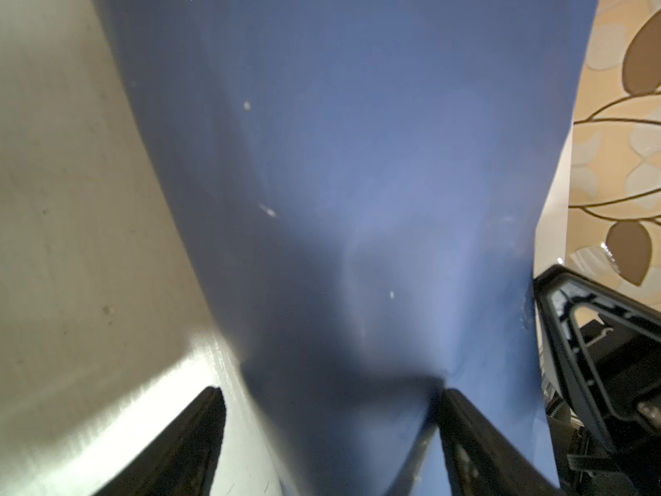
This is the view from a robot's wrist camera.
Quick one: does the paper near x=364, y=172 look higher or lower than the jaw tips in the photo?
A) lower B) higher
B
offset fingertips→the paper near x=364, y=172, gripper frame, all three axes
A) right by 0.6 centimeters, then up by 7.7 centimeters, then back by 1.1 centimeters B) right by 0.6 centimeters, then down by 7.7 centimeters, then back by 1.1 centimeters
A
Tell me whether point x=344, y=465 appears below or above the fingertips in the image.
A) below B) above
A
